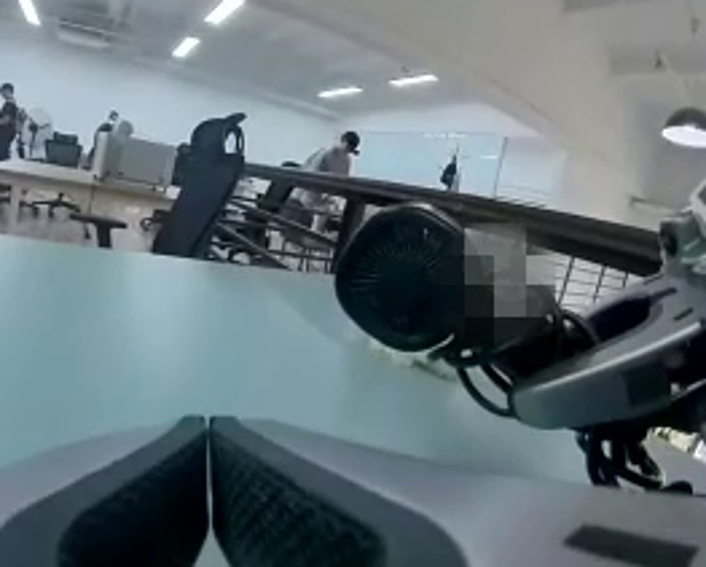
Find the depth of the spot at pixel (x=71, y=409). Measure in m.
roughly 0.244 m

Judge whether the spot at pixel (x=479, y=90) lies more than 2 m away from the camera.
yes

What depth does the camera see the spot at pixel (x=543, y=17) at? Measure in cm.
roughly 382.6 cm

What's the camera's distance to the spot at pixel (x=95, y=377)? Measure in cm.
roughly 29.2 cm

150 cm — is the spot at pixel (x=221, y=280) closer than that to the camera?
yes

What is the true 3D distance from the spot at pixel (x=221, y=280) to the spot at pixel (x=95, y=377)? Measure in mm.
roughly 403 mm

